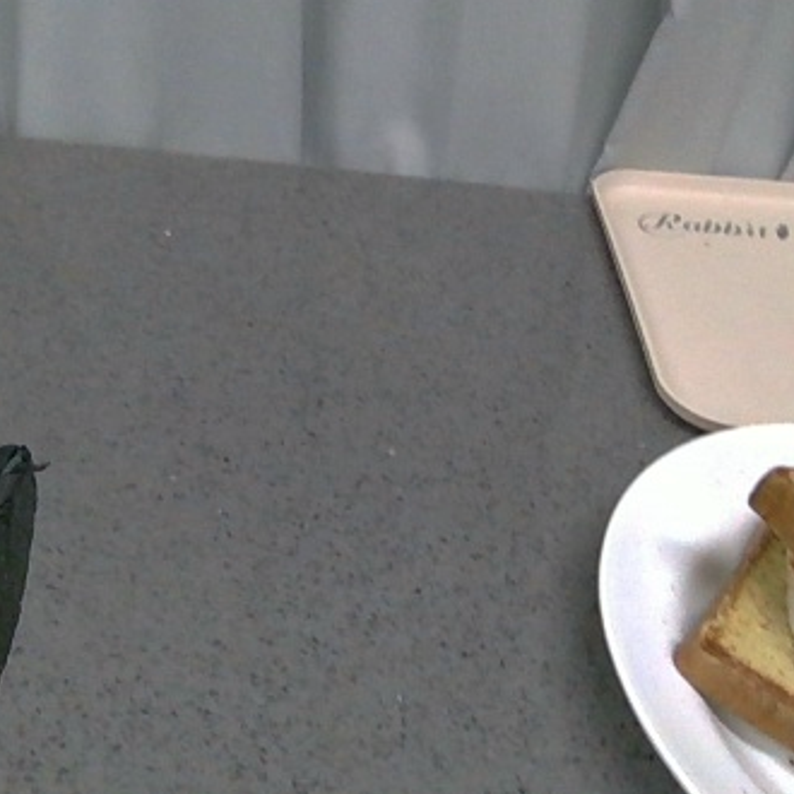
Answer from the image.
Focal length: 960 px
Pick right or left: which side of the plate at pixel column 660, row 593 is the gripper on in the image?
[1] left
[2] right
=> [1] left
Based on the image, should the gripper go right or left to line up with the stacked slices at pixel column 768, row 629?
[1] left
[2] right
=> [2] right
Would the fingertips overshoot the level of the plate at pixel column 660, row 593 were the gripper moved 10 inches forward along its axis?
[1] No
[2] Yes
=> [2] Yes
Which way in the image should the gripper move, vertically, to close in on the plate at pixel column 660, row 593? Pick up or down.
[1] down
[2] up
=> [1] down
